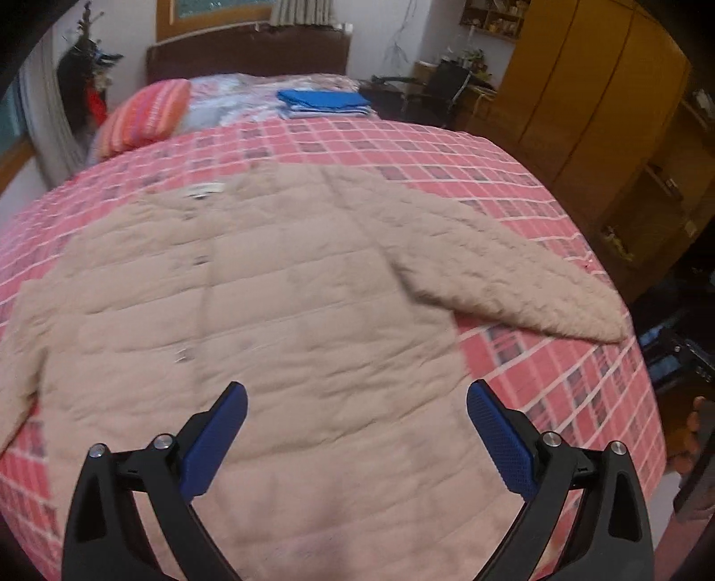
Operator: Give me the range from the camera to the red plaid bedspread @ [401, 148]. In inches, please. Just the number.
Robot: 16
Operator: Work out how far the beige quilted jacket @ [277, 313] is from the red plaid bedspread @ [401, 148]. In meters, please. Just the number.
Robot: 0.37
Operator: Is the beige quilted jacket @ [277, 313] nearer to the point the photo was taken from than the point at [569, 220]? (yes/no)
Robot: Yes
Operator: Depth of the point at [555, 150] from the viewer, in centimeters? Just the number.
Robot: 97
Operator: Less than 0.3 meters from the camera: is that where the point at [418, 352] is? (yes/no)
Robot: Yes
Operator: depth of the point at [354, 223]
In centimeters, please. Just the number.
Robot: 29
